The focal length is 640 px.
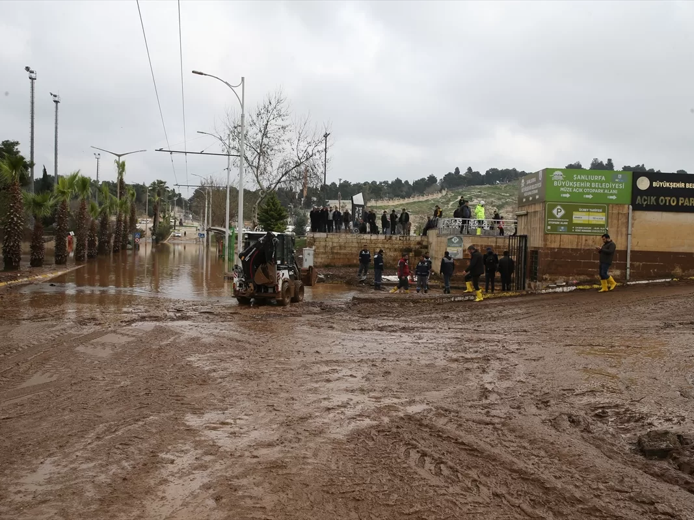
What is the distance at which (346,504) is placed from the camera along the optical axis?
454 cm

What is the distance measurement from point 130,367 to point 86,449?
3.80 meters

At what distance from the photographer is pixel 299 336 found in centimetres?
1267

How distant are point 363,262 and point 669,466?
23.3m

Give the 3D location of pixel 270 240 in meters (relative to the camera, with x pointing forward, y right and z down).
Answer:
(17.15, -2.04, -0.53)

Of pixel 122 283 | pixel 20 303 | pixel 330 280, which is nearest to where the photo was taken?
pixel 20 303

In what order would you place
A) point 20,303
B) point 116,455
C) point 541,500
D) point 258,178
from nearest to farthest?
1. point 541,500
2. point 116,455
3. point 20,303
4. point 258,178

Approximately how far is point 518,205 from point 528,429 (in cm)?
2101

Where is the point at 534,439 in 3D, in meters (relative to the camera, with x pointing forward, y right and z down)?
(6.04, 1.77, 1.70)

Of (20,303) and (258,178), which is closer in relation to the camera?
(20,303)

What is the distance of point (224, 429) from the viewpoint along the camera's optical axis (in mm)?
6293

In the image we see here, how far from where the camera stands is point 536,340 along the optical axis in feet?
38.9

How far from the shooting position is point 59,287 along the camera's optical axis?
22.3m

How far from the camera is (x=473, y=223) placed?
98.4 feet

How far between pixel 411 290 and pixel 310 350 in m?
14.8

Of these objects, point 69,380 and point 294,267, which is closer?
point 69,380

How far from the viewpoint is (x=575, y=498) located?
4638 millimetres

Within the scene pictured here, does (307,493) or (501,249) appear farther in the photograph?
(501,249)

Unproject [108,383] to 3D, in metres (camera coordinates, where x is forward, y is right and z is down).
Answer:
(8.31, -3.06, 1.59)

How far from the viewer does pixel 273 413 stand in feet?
22.7

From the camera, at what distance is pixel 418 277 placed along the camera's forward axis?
79.0 ft

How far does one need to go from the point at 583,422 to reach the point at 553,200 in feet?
55.6

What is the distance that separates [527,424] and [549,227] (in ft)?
56.4
